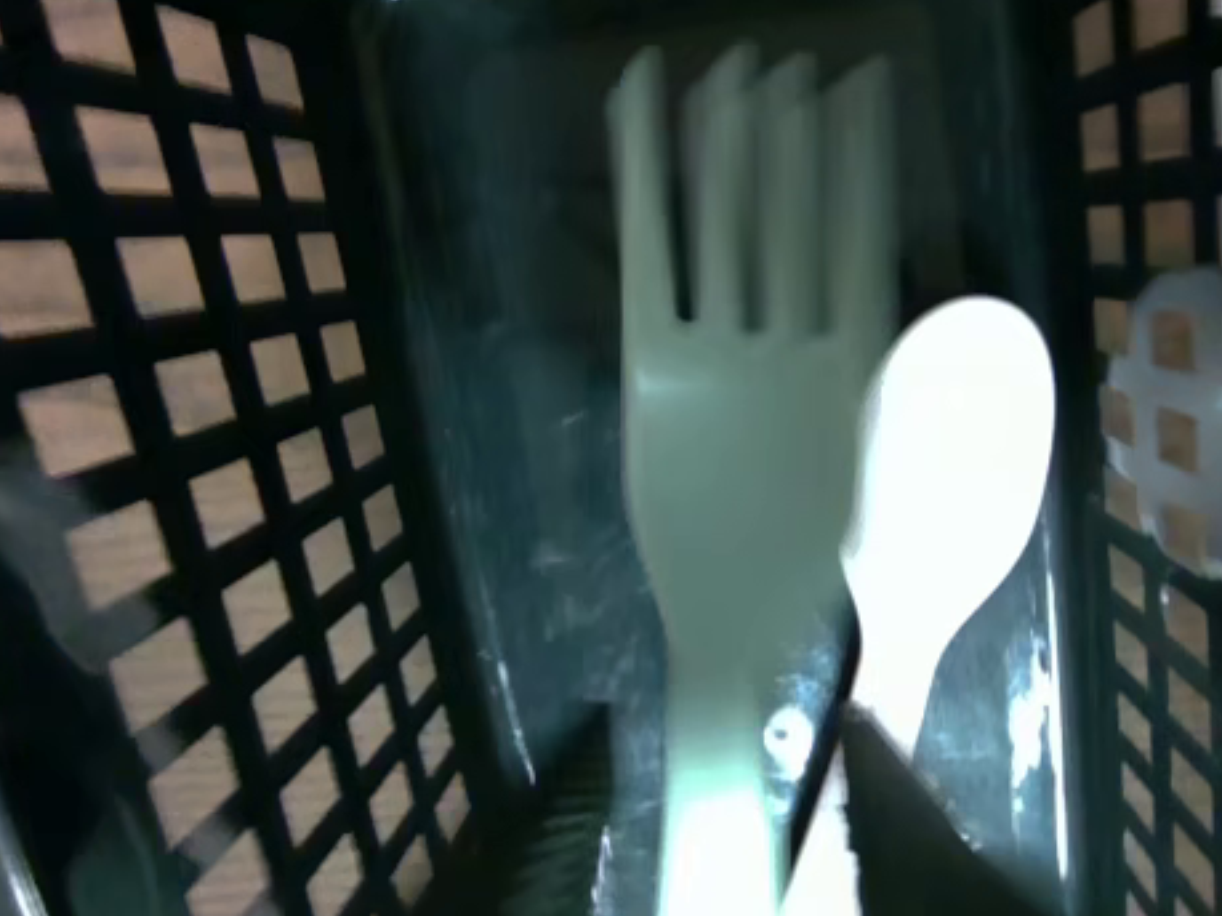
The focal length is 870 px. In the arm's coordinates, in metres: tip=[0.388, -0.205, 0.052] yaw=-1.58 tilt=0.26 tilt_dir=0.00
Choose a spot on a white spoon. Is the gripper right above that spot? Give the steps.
White spoon: at (962, 387)
Going straight down, the gripper lands at: (712, 586)
Error right in the image ≈ 0.037 m
Error up in the image ≈ 0.035 m
Image right, in the arm's axes = (cos(yaw), sin(yaw)) = (cos(-1.58), sin(-1.58)) = (-0.009, -1.000)
Image up, in the arm's axes = (-sin(yaw), cos(yaw)) = (1.000, -0.009)
Move = error right × image right + error up × image up = 0.037 × (-0.009, -1.000) + 0.035 × (1.000, -0.009) = (0.035, -0.037) m
New position = tip + move = (0.388, -0.205) + (0.035, -0.037) = (0.423, -0.242) m
Length of the move = √(0.035² + (-0.037)²) = 0.051 m
Lined up (within 0.02 m)? 0.051 ≥ 0.02, so no
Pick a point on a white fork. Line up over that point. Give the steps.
White fork: at (744, 395)
Going straight down, the gripper lands at: (712, 586)
Error right in the image ≈ 0.005 m
Error up in the image ≈ 0.034 m
Image right, in the arm's axes = (cos(yaw), sin(yaw)) = (cos(-1.58), sin(-1.58)) = (-0.009, -1.000)
Image up, in the arm's axes = (-sin(yaw), cos(yaw)) = (1.000, -0.009)
Move = error right × image right + error up × image up = 0.005 × (-0.009, -1.000) + 0.034 × (1.000, -0.009) = (0.034, -0.005) m
New position = tip + move = (0.388, -0.205) + (0.034, -0.005) = (0.422, -0.210) m
Length of the move = √(0.034² + (-0.005)²) = 0.034 m
Lined up already (within 0.02 m)? 0.034 ≥ 0.02, so no
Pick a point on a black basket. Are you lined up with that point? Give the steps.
Black basket: at (139, 155)
Going straight down, the gripper lands at: (712, 586)
Error right in the image ≈ -0.056 m
Error up in the image ≈ 0.062 m
Image right, in the arm's axes = (cos(yaw), sin(yaw)) = (cos(-1.58), sin(-1.58)) = (-0.009, -1.000)
Image up, in the arm's axes = (-sin(yaw), cos(yaw)) = (1.000, -0.009)
Move = error right × image right + error up × image up = -0.056 × (-0.009, -1.000) + 0.062 × (1.000, -0.009) = (0.063, 0.055) m
New position = tip + move = (0.388, -0.205) + (0.063, 0.055) = (0.451, -0.150) m
Length of the move = √(0.063² + 0.055²) = 0.084 m
Lined up (within 0.02 m)? 0.084 ≥ 0.02, so no
